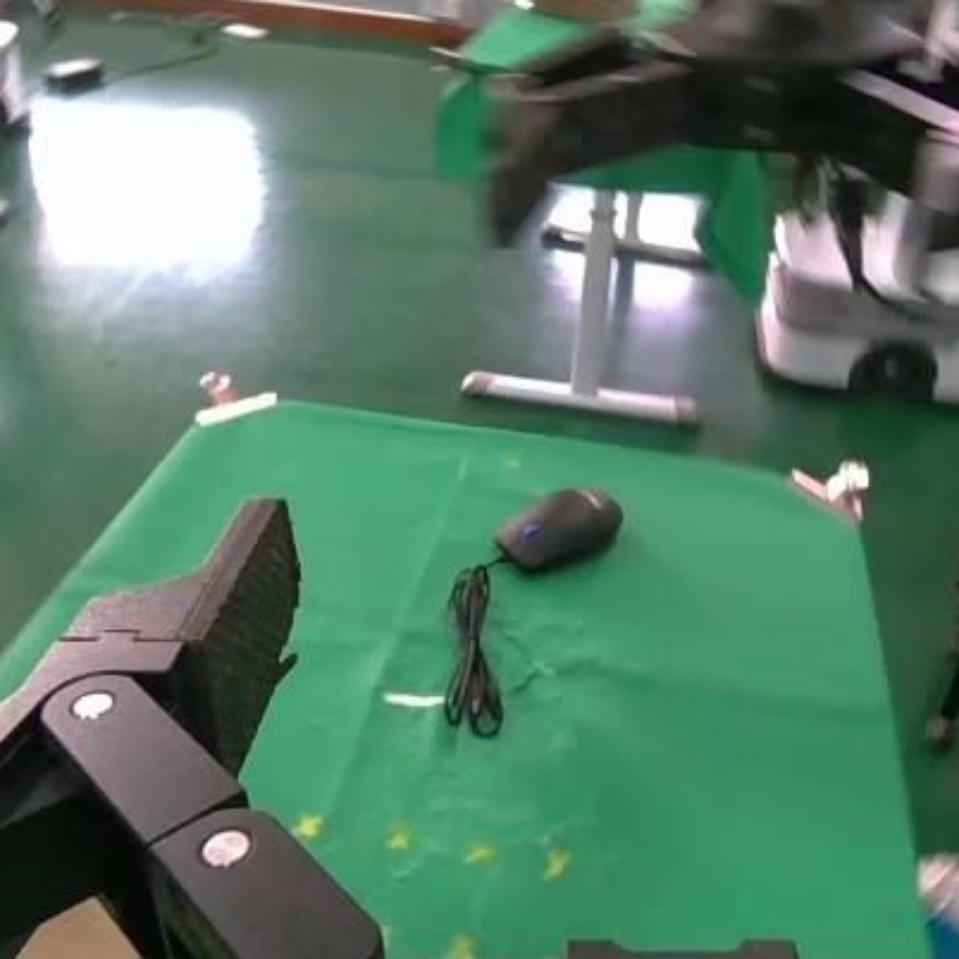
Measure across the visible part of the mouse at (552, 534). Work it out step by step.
Actual size ≈ 7.7 cm
Edge pixels: (507, 557), (614, 504)
Size in pixels = √((614 - 507)² + (557 - 504)²) = 119 px
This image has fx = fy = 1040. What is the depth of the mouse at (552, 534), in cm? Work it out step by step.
Depth = focal length · actual size / size in pixels = 1040 · 7.7 / 119 = 67.3 cm
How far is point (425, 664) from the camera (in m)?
0.598
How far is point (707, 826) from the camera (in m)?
0.523
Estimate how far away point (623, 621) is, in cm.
62.5
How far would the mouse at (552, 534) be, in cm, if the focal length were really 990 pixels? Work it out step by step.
Depth = focal length · actual size / size in pixels = 990 · 7.7 / 119 = 64.1 cm
